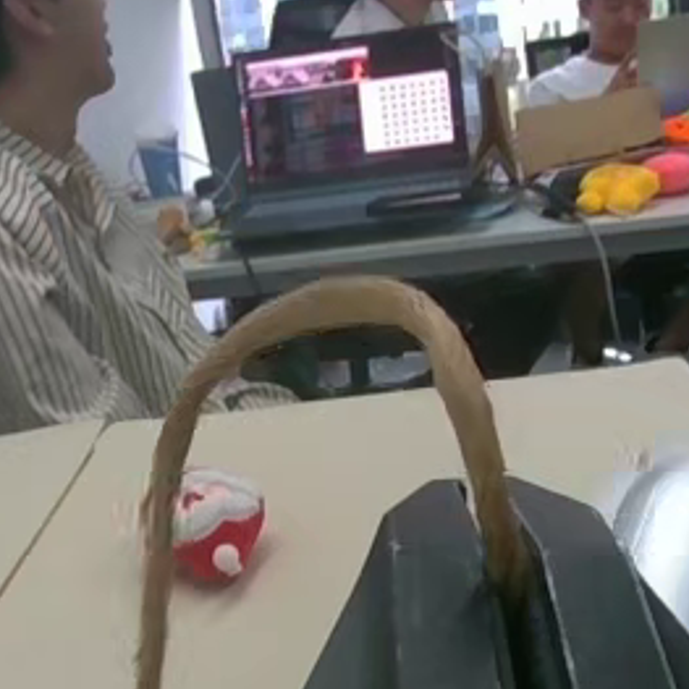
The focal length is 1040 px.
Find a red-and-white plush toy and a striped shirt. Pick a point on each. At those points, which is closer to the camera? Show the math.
Red-and-white plush toy: at (218, 506), depth ≈ 53.4 cm
Striped shirt: at (27, 305), depth ≈ 88.9 cm
Depths: 53.4 < 88.9
Closer to the camera: red-and-white plush toy
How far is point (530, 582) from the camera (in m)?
0.075
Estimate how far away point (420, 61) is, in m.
1.336
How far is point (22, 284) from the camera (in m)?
0.888
